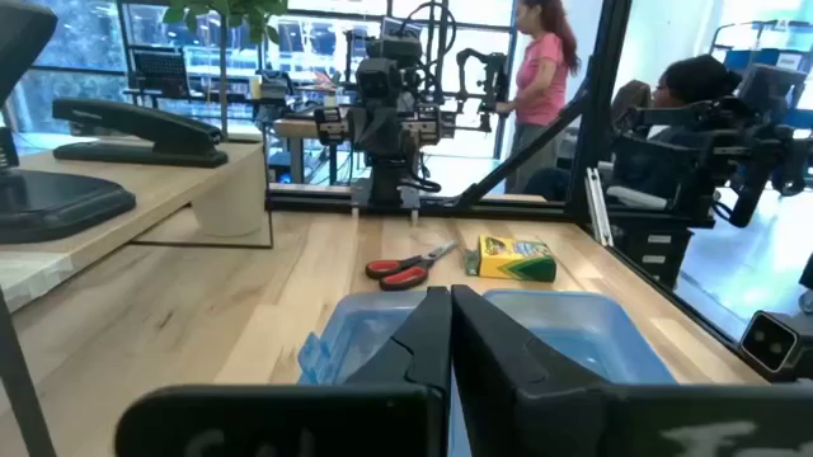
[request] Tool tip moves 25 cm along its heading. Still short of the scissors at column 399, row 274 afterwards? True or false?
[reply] true
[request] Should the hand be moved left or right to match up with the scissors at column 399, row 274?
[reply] left
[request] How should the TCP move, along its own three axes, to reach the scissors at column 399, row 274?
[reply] 2.5 cm to the left, 17.2 cm down and 37.4 cm forward
